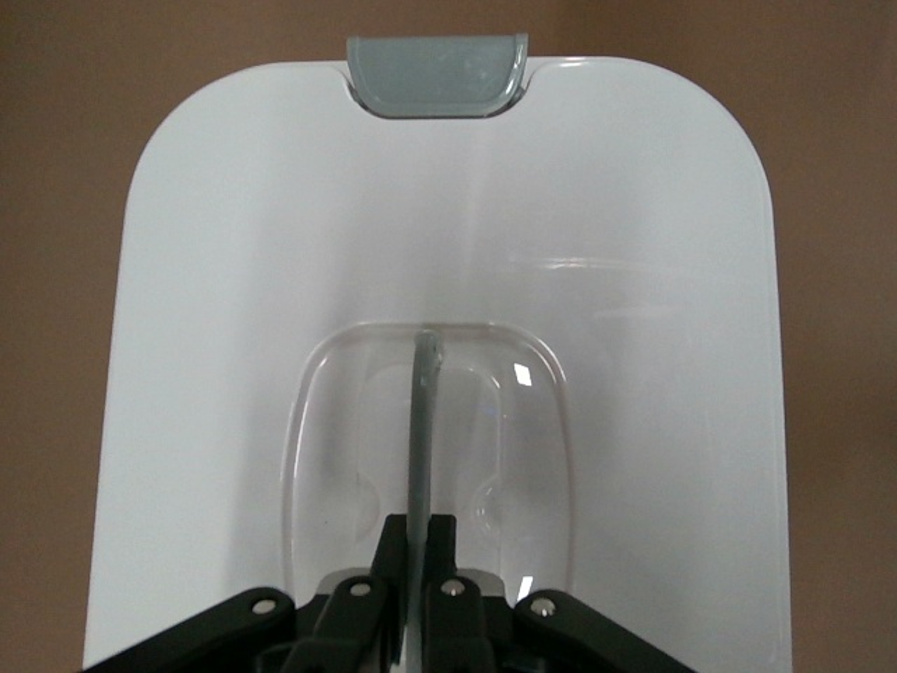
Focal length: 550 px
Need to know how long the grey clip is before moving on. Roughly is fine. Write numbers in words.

Six centimetres.

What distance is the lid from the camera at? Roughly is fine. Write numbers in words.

Nineteen centimetres.

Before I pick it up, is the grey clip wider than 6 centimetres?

No.

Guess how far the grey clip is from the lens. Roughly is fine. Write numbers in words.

Eighteen centimetres.

